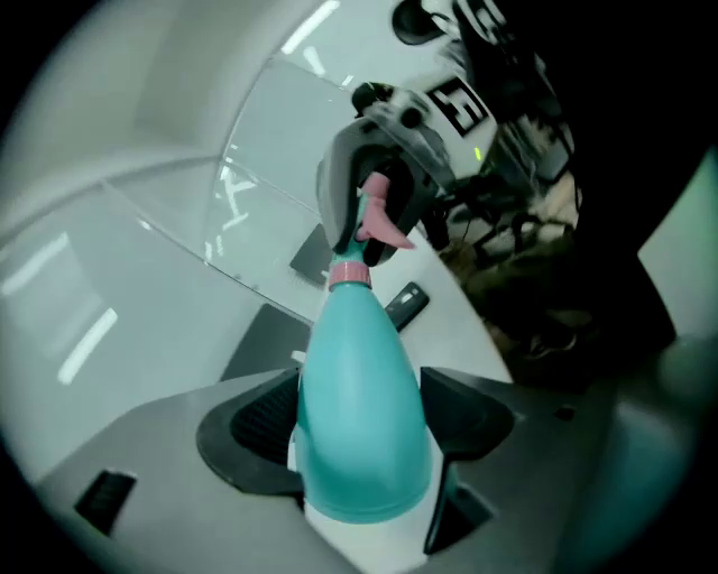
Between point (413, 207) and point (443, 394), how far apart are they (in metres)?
0.136

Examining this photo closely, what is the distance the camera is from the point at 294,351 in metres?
0.616

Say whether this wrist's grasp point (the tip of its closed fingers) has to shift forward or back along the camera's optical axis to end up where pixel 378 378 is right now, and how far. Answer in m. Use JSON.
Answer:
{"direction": "back", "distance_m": 0.041}

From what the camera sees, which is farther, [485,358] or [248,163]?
[248,163]

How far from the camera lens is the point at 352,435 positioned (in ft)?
0.180

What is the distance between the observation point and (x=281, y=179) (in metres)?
1.457

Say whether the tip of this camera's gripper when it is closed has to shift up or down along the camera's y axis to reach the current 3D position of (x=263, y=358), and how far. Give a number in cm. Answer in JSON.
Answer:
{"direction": "down", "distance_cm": 19.8}

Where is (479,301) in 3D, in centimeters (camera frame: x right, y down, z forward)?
(36.0, 4.4, 43.9)

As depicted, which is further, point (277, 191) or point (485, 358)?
point (277, 191)

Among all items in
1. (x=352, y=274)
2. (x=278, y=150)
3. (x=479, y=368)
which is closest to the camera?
(x=352, y=274)

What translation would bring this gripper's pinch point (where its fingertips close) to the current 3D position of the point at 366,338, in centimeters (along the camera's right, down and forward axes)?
(-0.4, -2.8, -2.9)

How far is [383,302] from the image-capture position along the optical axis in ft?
1.343

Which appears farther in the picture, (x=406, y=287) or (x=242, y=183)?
(x=242, y=183)

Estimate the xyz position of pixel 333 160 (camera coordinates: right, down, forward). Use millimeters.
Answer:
(-18, -90, 105)

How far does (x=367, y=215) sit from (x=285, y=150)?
187.4cm

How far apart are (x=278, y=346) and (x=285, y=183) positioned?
1.617m

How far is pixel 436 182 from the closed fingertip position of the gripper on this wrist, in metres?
0.166

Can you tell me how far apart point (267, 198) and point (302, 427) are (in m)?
1.676

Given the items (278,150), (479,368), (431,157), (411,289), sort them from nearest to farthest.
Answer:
(431,157)
(479,368)
(411,289)
(278,150)

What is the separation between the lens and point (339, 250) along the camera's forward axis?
0.118 meters

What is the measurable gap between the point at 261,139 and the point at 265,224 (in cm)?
106.6

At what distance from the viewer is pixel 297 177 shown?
1.461m

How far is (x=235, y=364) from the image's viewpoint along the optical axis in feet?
1.444

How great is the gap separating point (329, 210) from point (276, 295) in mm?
750

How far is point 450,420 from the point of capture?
0.178 ft

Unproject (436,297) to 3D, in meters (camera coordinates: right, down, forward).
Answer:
(0.136, 0.020, 0.277)

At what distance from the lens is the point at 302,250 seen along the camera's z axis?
1075mm
